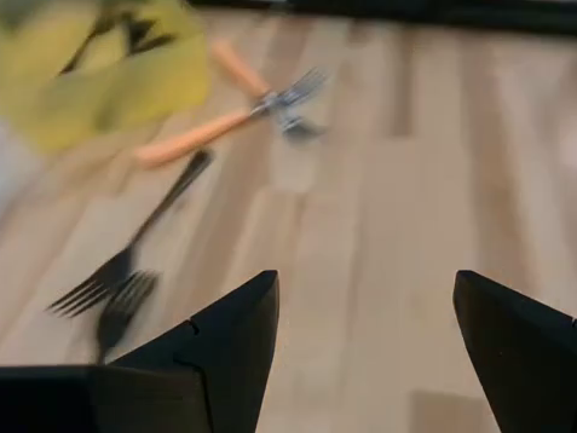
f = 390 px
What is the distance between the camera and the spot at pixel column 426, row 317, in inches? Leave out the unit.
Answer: 10.1
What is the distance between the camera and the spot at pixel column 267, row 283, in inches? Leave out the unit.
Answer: 3.8
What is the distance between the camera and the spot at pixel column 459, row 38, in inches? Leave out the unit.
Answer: 18.1
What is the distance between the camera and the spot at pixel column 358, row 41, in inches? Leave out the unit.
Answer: 18.3
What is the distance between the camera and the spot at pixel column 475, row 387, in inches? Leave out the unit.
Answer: 8.9
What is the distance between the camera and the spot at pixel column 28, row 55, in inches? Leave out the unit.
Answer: 18.5
